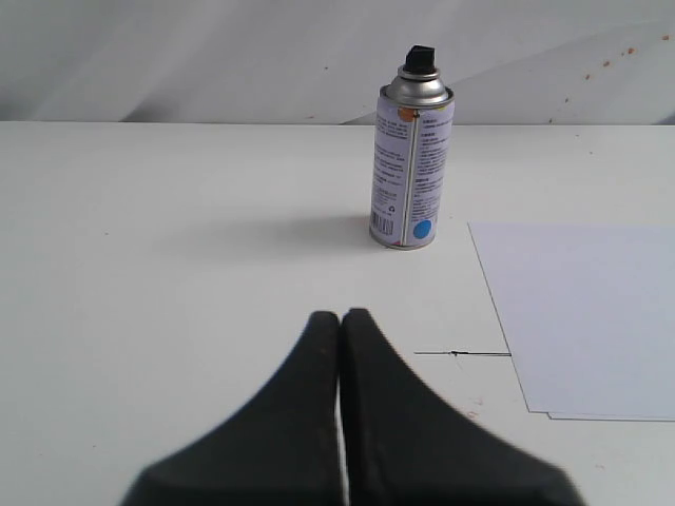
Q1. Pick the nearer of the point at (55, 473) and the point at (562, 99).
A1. The point at (55, 473)

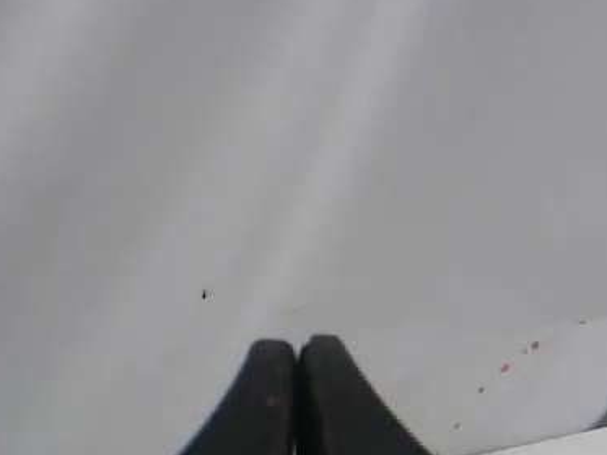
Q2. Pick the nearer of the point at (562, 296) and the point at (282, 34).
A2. The point at (282, 34)

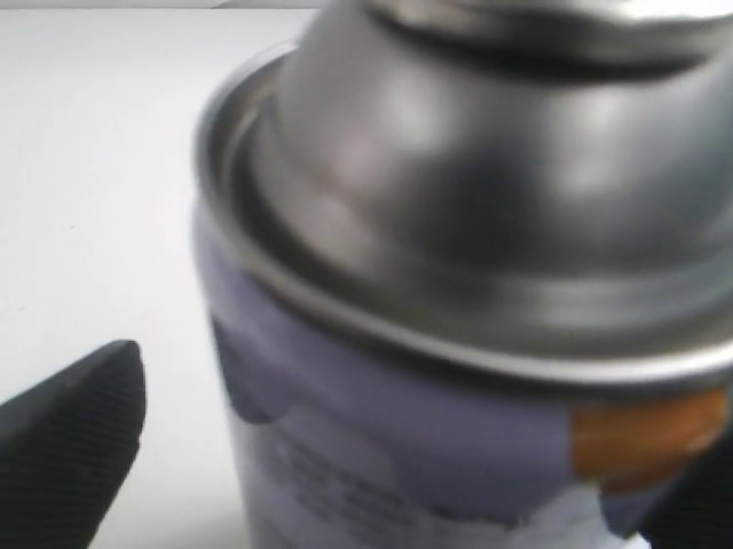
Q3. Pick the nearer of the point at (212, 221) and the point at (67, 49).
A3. The point at (212, 221)

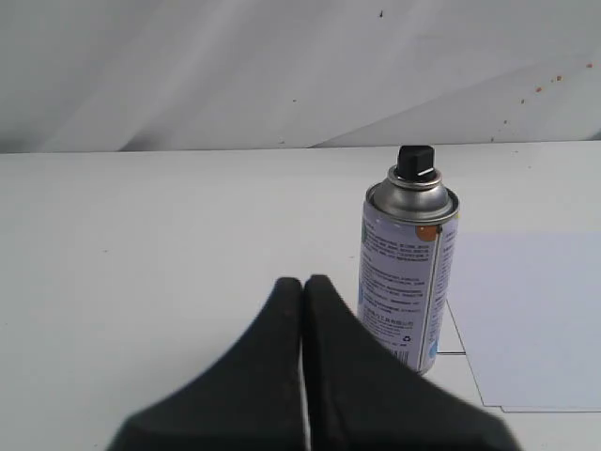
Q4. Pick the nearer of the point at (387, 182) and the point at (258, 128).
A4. The point at (387, 182)

